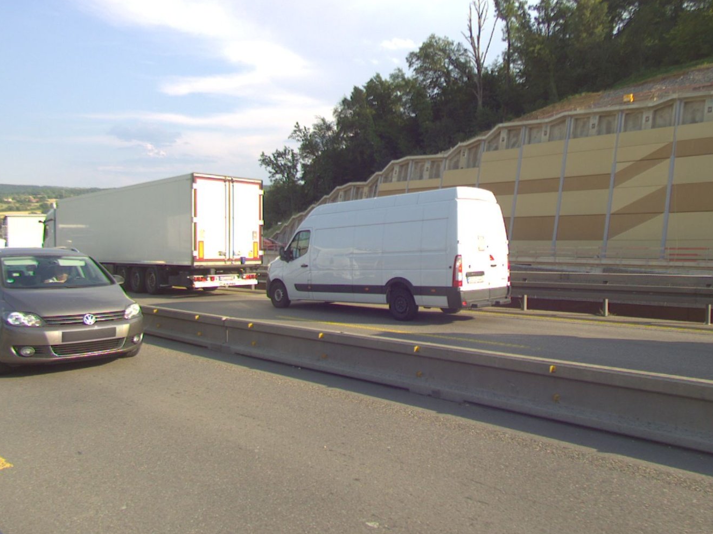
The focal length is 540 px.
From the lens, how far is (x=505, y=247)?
11481mm

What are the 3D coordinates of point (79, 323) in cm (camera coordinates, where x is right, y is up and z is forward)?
(-378, -75, 769)

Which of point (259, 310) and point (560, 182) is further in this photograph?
point (560, 182)

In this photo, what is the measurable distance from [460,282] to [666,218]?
140 feet

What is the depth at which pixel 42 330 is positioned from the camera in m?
7.65

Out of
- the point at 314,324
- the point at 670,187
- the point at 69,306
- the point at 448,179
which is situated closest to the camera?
the point at 69,306

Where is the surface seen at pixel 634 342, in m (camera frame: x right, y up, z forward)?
(4.46, -1.18, 8.36)

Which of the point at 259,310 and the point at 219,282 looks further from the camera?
the point at 219,282

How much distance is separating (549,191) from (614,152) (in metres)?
7.02

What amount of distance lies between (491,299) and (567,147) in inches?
1823

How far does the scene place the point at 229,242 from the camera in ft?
59.5

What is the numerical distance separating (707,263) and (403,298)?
3757cm

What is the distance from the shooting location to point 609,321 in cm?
1080

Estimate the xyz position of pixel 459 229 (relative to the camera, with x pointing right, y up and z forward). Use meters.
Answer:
(2.02, 0.71, 10.35)

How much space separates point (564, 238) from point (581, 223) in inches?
84.2

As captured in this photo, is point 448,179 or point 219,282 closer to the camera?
point 219,282

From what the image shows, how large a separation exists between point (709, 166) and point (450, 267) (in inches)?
1712

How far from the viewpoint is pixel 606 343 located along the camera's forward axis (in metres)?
8.43

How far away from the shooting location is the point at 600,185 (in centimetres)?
4898

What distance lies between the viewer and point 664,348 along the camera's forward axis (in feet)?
25.8

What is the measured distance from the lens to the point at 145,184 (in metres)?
19.8

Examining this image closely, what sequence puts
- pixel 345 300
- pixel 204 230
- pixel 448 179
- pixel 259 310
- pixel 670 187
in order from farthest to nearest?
1. pixel 448 179
2. pixel 670 187
3. pixel 204 230
4. pixel 259 310
5. pixel 345 300

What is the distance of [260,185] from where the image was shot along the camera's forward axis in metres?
19.0
